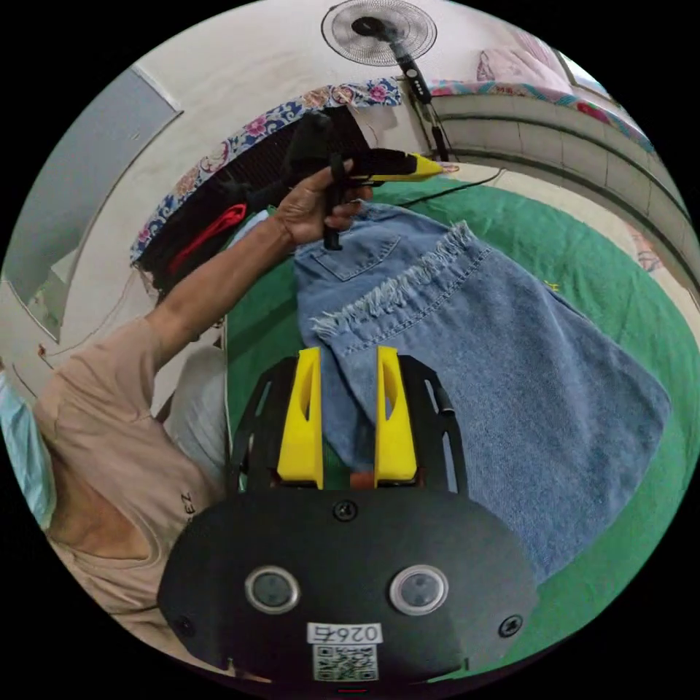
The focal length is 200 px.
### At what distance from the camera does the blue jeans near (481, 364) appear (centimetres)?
21.5 cm

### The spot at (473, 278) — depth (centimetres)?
26.4 cm

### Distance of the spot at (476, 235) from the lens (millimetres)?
319 mm

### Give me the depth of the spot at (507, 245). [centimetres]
27.3 cm

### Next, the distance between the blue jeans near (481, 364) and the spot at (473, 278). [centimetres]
13.9 cm

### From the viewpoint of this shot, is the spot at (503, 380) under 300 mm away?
Yes

